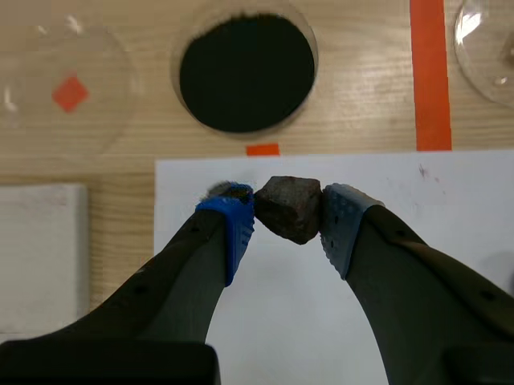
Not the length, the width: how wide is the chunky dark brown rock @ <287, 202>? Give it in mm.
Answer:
27 mm
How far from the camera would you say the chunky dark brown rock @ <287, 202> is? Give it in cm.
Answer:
12.1 cm
